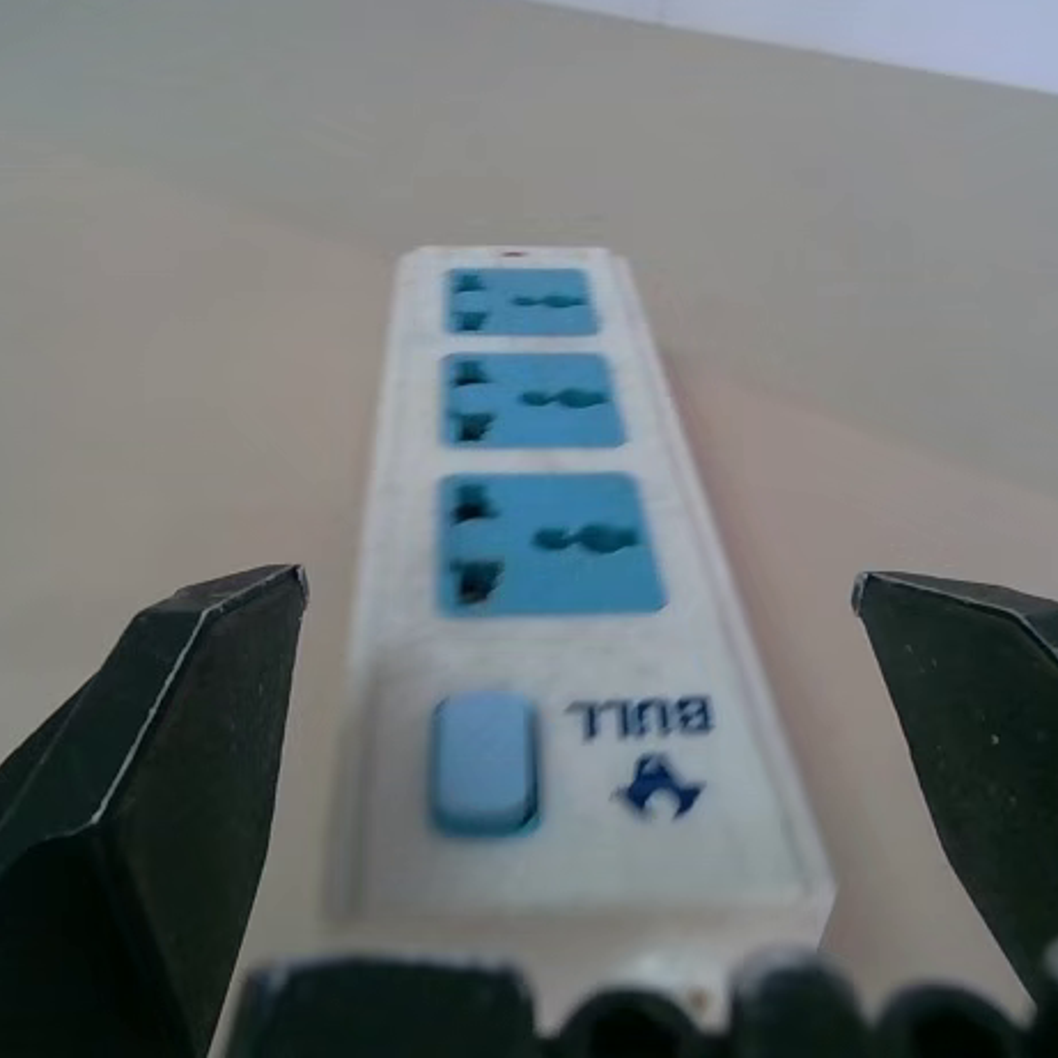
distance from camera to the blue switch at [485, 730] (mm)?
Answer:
Roughly 115 mm.
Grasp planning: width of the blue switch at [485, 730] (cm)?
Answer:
About 1.3 cm.
